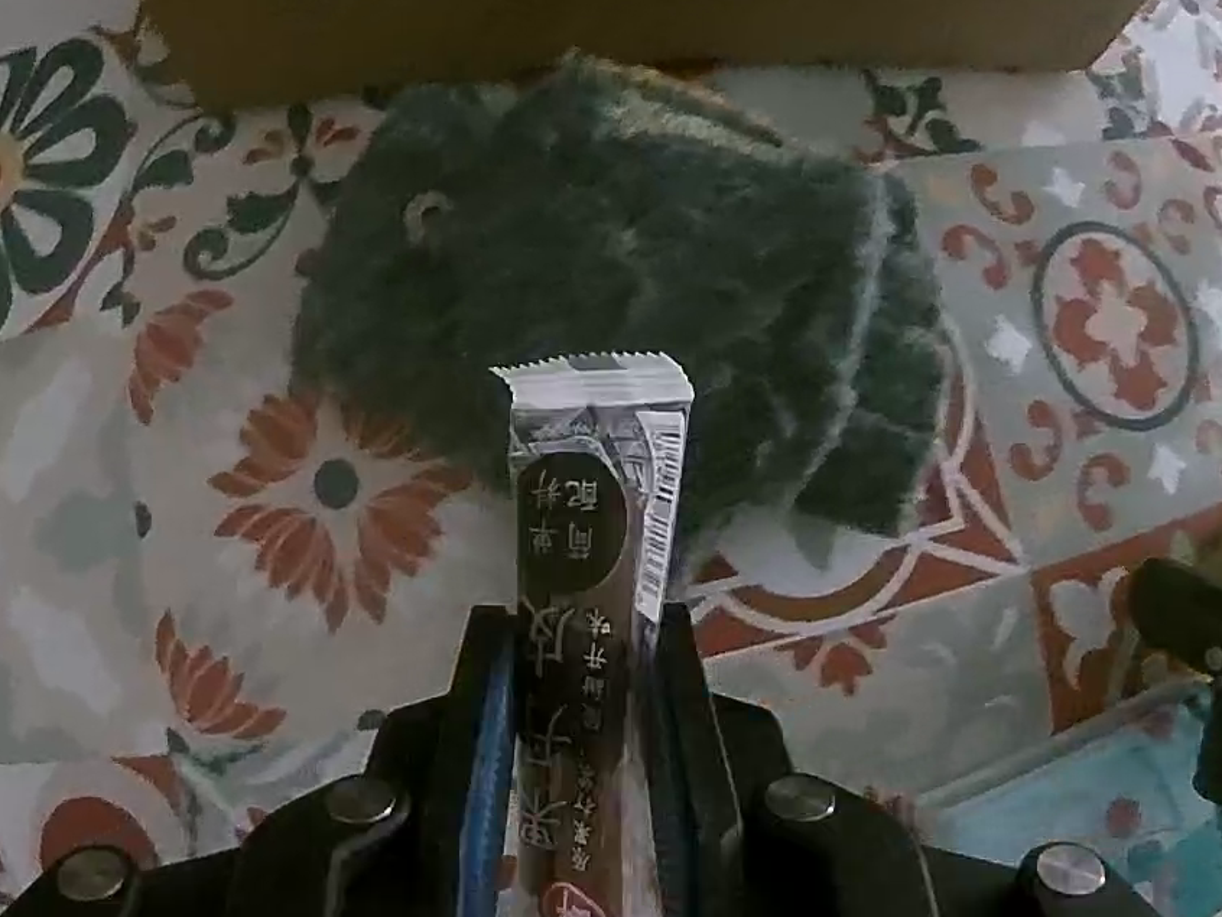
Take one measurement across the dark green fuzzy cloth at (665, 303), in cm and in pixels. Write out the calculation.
Physical size ≈ 12.7 cm
Edge pixels: (336, 214), (945, 379)
Size in the image = √((945 - 336)² + (379 - 214)²) = 631 px
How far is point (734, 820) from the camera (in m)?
0.079
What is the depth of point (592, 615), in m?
0.110
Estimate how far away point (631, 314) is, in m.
0.153
